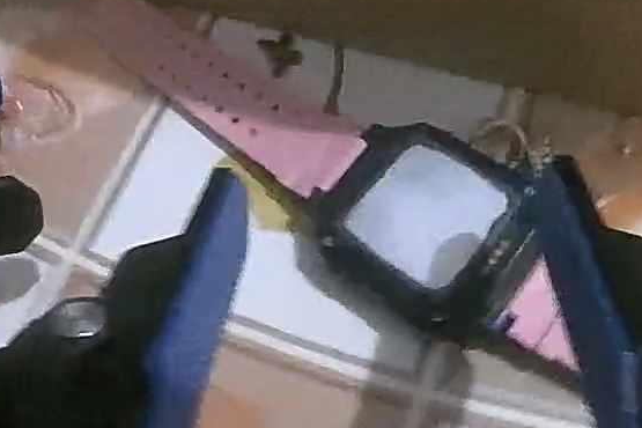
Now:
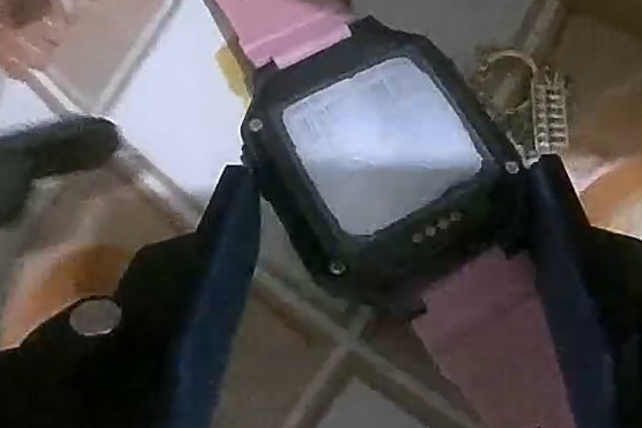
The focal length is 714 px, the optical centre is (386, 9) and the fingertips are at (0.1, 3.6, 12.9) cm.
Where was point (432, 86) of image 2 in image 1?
[451, 161]
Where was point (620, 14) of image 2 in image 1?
[571, 92]
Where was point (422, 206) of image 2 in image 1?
[479, 248]
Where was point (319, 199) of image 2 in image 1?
[397, 271]
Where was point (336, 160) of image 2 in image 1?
[402, 242]
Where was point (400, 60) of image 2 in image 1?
[414, 149]
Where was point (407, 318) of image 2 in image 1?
[490, 349]
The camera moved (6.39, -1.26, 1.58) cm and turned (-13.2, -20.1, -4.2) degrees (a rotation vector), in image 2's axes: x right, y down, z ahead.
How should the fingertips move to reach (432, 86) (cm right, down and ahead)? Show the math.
Same point in image 1: (451, 161)
Lens distortion: small
With the camera's turn undone = (451, 161) rotated by (13.2, 20.1, 4.2) degrees = (713, 14)
Parallax in x = 713 - 432 = 281 px
Pixels from centre = 713 - 386 = 327 px
Depth = (focal length * move right - pixels from centre * move ahead) / parallax = (714 * 6.39 - 327 * 1.58) / 281 = (4562.46 - 516.66) / 281 = 4045.8 / 281 = 14.4 cm
Right of the camera = (x - centre x) * depth / focal length = (432 - 386) * 14.4 / 714 = 0.9 cm
Down from the camera = (y - centre y) * depth / focal length = (86 - 9) * 14.4 / 714 = 1.6 cm
Offset = (right, down, depth) - fingertips = (0.9, 1.6, 14.4) - (0.1, 3.6, 12.9) = (0.8, -2.0, 1.5) cm
Between the fingers? no
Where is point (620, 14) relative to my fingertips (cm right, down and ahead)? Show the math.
Same point in image 1: (571, 92)
Lens distortion: small
With the camera's turn undone = (571, 92) rotated by (13.2, 20.1, 4.2) degrees = (877, -49)
Parallax in x = 877 - 620 = 257 px
Pixels from centre = 877 - 386 = 491 px
Depth = (focal length * move right - pixels from centre * move ahead) / parallax = (714 * 6.39 - 491 * 1.58) / 257 = (4562.46 - 775.78) / 257 = 3786.68 / 257 = 14.7 cm
Right of the camera ~ 5.0 cm
Down from the camera ~ 0.1 cm
Offset = (right, down, depth) - fingertips = (5.0, 0.1, 14.7) - (0.1, 3.6, 12.9) = (4.9, -3.5, 1.8) cm
Between the fingers? no
